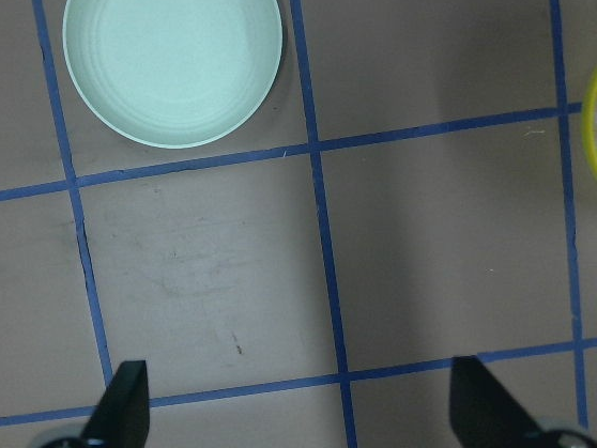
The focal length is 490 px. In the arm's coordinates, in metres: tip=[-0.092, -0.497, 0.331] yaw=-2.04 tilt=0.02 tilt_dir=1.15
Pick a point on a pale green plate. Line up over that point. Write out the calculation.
Pale green plate: at (172, 31)
Where the gripper would land: (277, 214)
Offset right in the picture ≈ -0.099 m
Offset up in the picture ≈ 0.178 m
Picture right, in the arm's axes = (cos(yaw), sin(yaw)) = (cos(-2.04), sin(-2.04)) = (-0.452, -0.892)
Picture up, in the arm's axes = (-sin(yaw), cos(yaw)) = (0.892, -0.452)
Move = offset right × picture right + offset up × picture up = -0.099 × (-0.452, -0.892) + 0.178 × (0.892, -0.452) = (0.204, 0.008) m
New position = tip + move = (-0.092, -0.497) + (0.204, 0.008) = (0.112, -0.489) m
Length of the move = √(0.204² + 0.008²) = 0.204 m
Lined up to begin with (within 0.02 m)? 0.204 ≥ 0.02, so no
